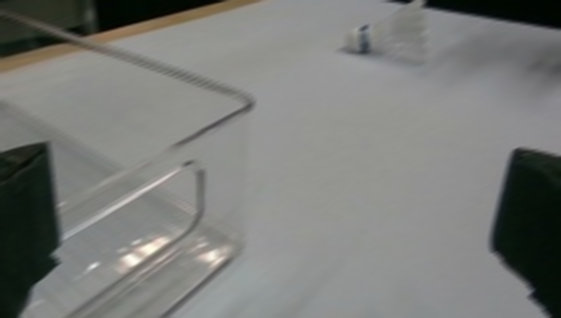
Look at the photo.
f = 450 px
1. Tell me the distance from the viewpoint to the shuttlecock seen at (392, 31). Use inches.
18.2 inches.
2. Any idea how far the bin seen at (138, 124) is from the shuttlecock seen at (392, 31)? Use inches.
12.4 inches.
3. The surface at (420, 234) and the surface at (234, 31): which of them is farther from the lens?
The surface at (234, 31).
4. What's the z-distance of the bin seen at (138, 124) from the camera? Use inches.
9.3 inches.
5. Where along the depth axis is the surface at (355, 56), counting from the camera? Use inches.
18.2 inches.
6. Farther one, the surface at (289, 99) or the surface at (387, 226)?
The surface at (289, 99).
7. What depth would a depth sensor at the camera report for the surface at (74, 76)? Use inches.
9.9 inches.
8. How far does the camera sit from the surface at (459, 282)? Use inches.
8.4 inches.
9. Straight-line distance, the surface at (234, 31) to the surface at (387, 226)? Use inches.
13.7 inches.
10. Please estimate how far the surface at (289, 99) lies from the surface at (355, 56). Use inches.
5.2 inches.
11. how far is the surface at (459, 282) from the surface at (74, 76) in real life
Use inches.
9.1 inches.
